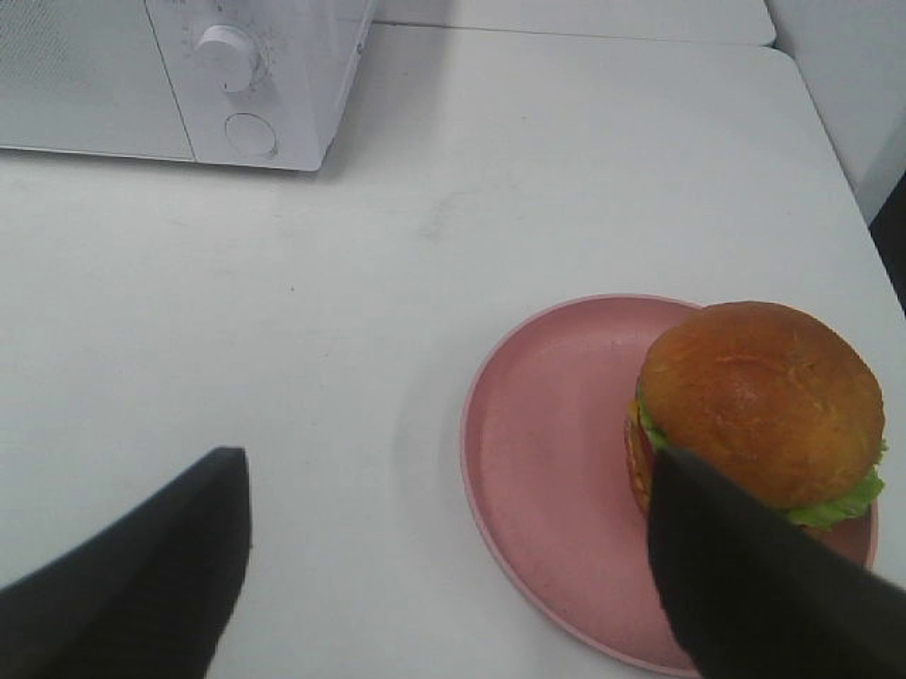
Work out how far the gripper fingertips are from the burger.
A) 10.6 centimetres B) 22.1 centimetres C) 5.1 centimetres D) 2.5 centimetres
B
